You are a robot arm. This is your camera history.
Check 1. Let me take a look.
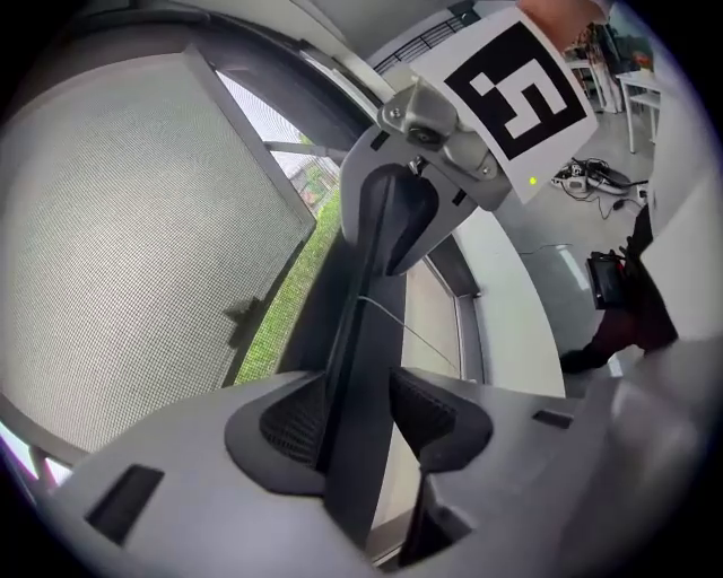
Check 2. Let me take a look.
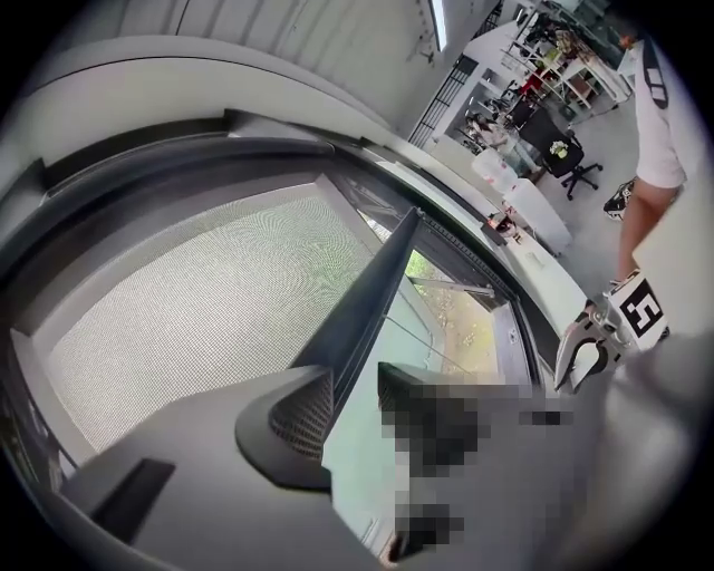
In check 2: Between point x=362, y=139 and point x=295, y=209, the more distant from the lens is point x=362, y=139.
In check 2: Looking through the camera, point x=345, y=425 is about 284 millimetres away.
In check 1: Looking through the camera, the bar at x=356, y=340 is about 116 millimetres away.
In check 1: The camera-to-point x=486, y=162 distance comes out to 76 millimetres.
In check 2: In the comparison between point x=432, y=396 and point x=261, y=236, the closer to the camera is point x=432, y=396.
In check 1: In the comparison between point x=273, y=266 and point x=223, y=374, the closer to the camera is point x=223, y=374.
